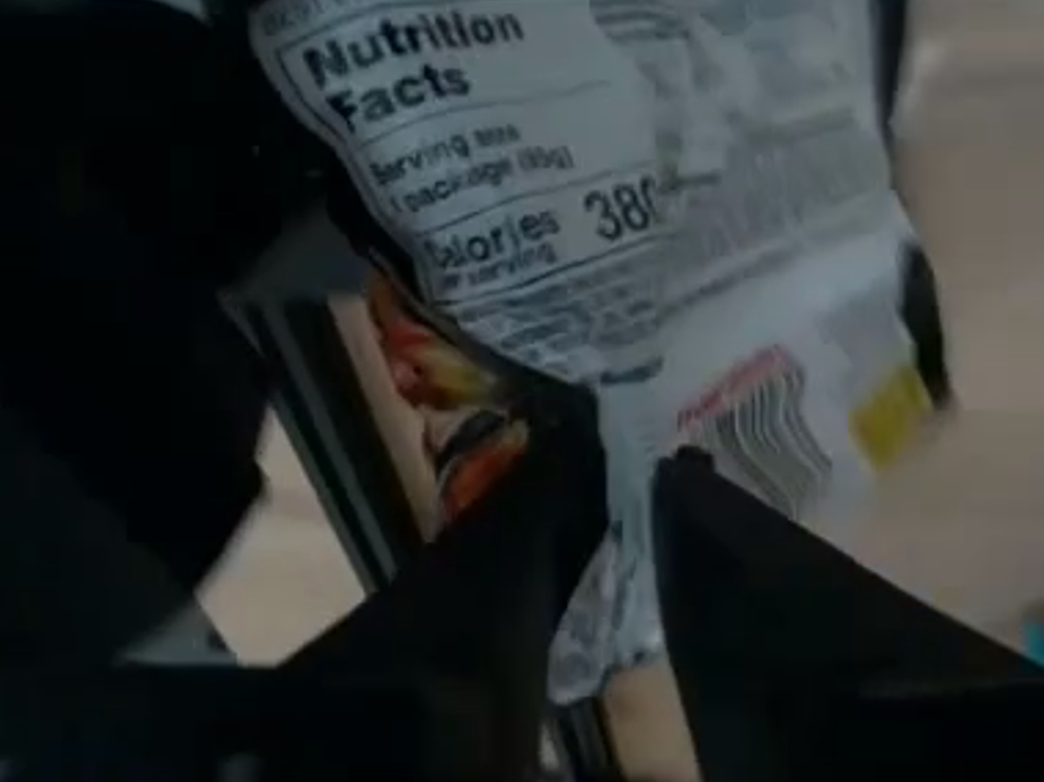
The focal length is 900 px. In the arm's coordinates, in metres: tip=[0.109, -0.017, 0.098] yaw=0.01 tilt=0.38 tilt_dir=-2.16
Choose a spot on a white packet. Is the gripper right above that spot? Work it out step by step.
White packet: at (604, 166)
Spot straight below the gripper: (616, 476)
Error right in the picture ~ -0.007 m
Error up in the picture ~ 0.033 m
Picture right, in the arm's axes = (cos(yaw), sin(yaw)) = (cos(0.01), sin(0.01)) = (1.000, 0.010)
Picture up, in the arm's axes = (-sin(yaw), cos(yaw)) = (-0.010, 1.000)
Move = error right * picture right + error up * picture up = -0.007 * (1.000, 0.010) + 0.033 * (-0.010, 1.000) = (-0.007, 0.033) m
Goal = tip + move = (0.109, -0.017) + (-0.007, 0.033) = (0.102, 0.016) m
Length of the move = sqrt((-0.007)**2 + 0.033**2) = 0.034 m
Lined up (within 0.02 m)? 0.034 >= 0.02, so no
